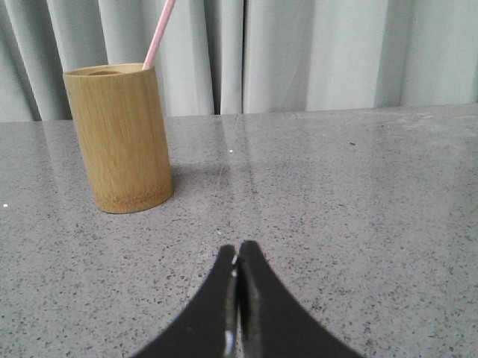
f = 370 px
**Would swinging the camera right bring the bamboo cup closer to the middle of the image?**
no

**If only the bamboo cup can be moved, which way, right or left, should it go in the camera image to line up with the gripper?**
right

